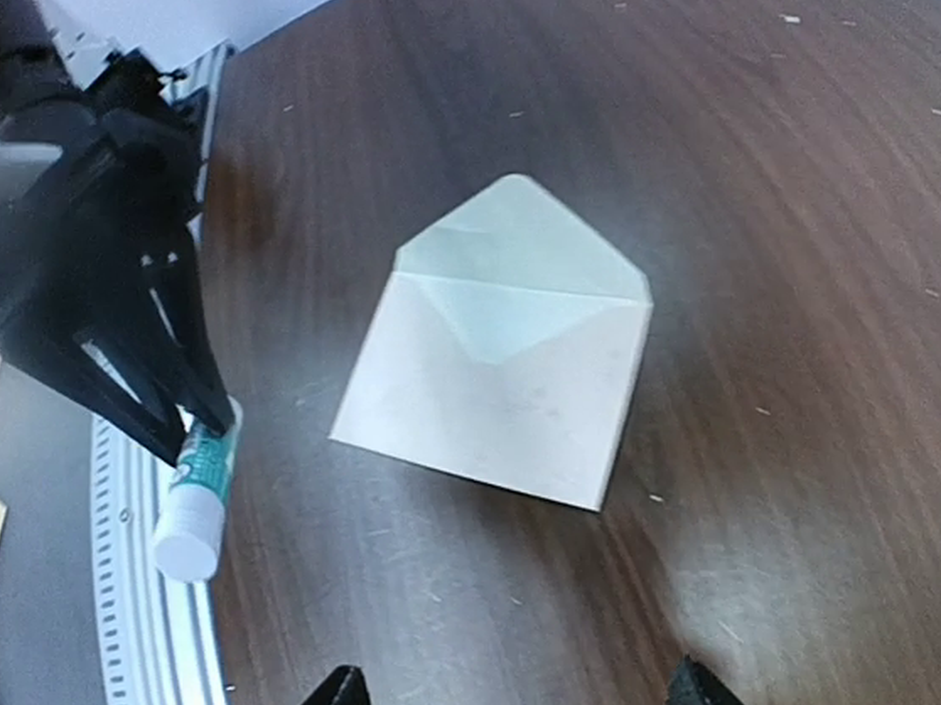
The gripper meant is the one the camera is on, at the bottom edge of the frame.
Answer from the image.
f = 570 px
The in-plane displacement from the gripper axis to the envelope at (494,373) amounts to 10mm to the left and 27mm down.
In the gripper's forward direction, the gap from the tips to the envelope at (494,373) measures 222mm.
